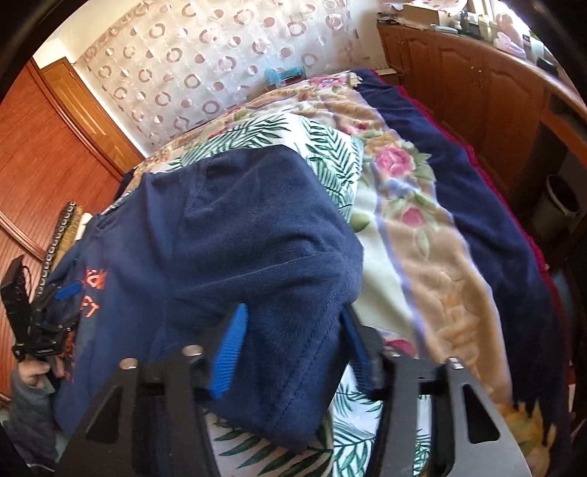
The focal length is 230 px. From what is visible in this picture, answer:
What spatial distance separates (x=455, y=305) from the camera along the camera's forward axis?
32.1 centimetres

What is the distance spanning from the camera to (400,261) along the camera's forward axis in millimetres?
403

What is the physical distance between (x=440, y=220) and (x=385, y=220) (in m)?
0.125

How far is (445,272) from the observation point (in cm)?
35.7

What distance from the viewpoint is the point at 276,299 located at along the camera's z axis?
118mm

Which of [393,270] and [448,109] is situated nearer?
[393,270]

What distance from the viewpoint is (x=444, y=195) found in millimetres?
433

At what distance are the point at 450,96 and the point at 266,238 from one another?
1.378 meters

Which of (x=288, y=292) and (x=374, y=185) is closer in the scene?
(x=288, y=292)

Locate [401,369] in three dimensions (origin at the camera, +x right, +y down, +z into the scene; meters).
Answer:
(0.036, 0.039, 0.062)

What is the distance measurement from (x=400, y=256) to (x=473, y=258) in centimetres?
15.6

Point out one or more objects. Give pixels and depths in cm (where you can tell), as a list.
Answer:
- floral blanket (422, 239): 41.0 cm
- navy blanket (477, 191): 40.2 cm
- leaf-print sheet (330, 147)

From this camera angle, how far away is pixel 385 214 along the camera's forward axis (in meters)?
0.470

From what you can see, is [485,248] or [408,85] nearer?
[485,248]

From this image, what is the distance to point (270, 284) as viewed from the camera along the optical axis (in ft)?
0.401

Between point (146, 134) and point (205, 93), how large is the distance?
73.1cm

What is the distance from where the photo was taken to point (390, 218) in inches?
18.21

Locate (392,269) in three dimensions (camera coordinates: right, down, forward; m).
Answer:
(0.184, 0.032, 0.396)
